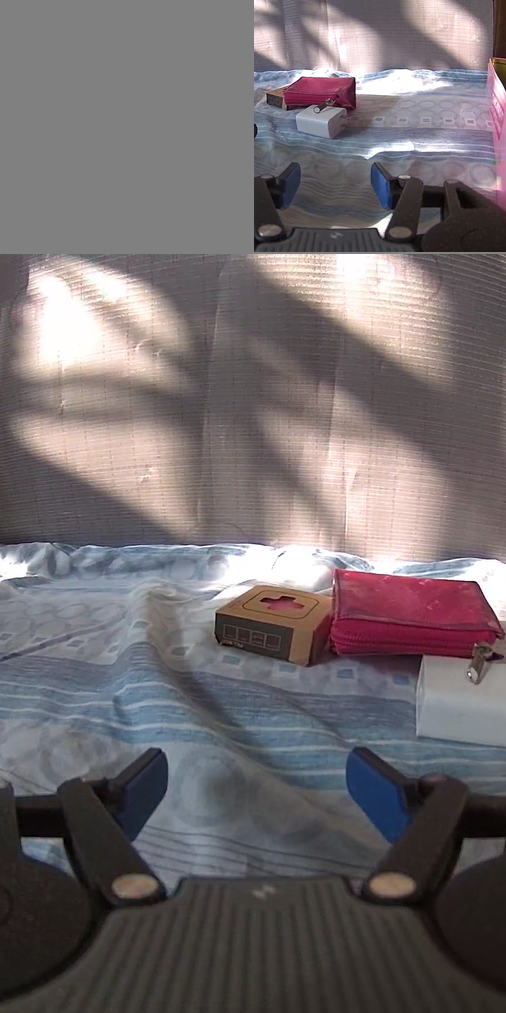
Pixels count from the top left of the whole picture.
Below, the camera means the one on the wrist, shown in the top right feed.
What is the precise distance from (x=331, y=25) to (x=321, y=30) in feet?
0.092

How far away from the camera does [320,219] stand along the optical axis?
16.9 centimetres

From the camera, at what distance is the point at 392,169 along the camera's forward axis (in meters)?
0.223

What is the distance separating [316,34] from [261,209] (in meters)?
0.476

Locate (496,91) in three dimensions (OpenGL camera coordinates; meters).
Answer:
(0.160, 0.042, -0.267)

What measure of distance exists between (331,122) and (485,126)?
21.5cm

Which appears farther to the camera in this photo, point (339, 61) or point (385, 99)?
point (339, 61)

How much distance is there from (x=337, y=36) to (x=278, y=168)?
1.123 ft

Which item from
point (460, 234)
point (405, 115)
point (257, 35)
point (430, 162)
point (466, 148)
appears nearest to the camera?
point (460, 234)

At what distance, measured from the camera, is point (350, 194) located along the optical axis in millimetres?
193

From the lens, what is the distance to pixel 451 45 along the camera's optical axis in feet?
1.400

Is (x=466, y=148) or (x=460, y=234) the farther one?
(x=466, y=148)

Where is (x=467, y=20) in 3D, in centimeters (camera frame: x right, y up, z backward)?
(19.1, 20.8, -39.2)

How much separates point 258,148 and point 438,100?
0.966 feet

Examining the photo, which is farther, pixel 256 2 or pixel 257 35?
pixel 257 35

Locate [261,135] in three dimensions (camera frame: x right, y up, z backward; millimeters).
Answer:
(-164, -14, -277)

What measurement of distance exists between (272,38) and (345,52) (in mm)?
199

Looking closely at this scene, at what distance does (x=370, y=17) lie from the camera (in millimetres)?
424

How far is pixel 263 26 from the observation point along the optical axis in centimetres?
46.1

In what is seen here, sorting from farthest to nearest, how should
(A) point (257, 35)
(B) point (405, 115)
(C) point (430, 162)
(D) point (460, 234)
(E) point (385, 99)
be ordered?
(A) point (257, 35), (E) point (385, 99), (B) point (405, 115), (C) point (430, 162), (D) point (460, 234)

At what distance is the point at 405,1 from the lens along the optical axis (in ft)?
1.299

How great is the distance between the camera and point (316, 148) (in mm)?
256

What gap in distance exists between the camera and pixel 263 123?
0.304 metres
